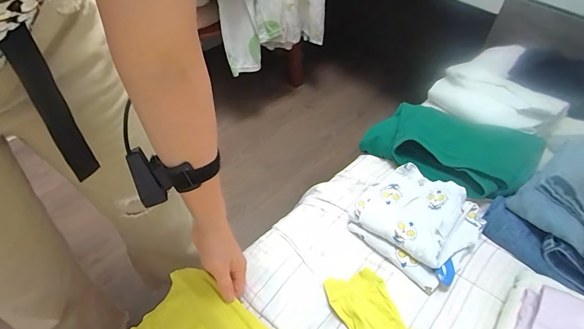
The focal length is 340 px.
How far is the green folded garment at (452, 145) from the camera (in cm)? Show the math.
Edges: (368, 131), (533, 174)
True span ≈ 32.4 cm
Span in pixels = √((533 − 368)² + (174 − 131)²) = 171 px
Depth = focal length × true span ÷ span in pixels = 340 × 32.4 ÷ 171 = 64.4 cm
